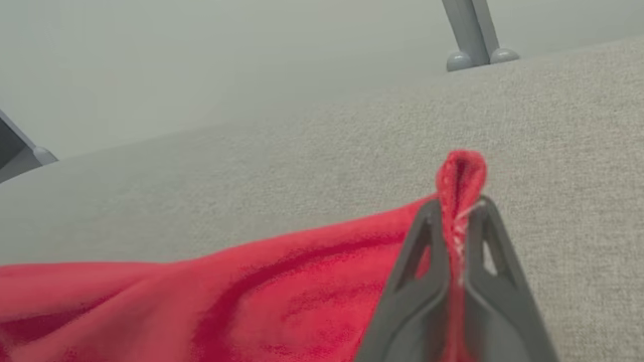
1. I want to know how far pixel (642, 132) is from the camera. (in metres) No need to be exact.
Estimated at 0.20 m.
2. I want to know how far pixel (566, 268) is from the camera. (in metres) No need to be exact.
Estimated at 0.17 m.
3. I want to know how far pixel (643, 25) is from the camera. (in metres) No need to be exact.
Estimated at 0.51 m.
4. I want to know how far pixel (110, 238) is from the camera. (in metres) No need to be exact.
Estimated at 0.37 m.
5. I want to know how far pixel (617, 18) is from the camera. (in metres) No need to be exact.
Estimated at 0.52 m.
